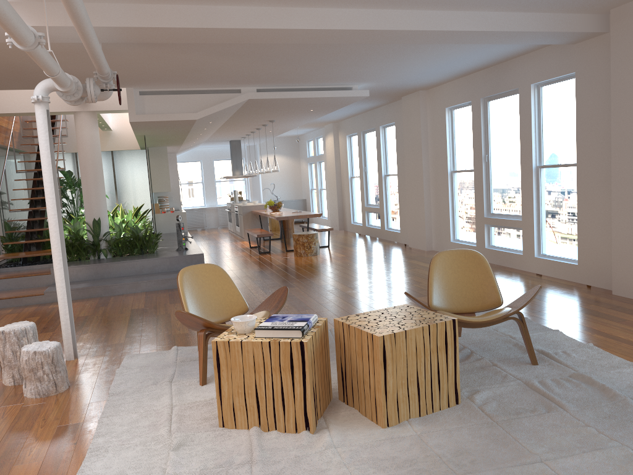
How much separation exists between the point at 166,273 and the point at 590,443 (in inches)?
249

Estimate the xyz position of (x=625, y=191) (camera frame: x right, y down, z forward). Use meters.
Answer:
(3.00, -0.45, 5.31)

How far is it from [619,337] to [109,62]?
5385mm

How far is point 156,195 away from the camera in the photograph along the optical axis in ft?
47.4

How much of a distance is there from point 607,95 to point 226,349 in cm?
477

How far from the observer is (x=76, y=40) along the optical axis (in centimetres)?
452

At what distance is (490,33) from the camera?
521 centimetres

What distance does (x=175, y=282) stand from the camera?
749 centimetres

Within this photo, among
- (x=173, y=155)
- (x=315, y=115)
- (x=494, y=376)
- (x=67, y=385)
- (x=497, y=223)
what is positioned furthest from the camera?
(x=173, y=155)

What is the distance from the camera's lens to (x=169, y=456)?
9.21ft

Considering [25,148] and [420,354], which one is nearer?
[420,354]

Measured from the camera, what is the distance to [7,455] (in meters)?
2.95

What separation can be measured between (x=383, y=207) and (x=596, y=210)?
5.77m

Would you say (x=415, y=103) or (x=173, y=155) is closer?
(x=415, y=103)

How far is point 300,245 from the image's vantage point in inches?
382

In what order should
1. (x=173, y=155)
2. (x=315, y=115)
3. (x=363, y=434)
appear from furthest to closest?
1. (x=173, y=155)
2. (x=315, y=115)
3. (x=363, y=434)

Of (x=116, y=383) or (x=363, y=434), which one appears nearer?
(x=363, y=434)

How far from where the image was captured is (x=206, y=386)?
3.77 m

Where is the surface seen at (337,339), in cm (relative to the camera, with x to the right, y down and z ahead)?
(13, 62, 333)

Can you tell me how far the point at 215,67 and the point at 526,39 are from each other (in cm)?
336

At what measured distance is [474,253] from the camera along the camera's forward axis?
4315mm

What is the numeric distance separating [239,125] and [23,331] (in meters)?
7.71

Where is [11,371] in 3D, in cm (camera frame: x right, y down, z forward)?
(-225, 99, 405)
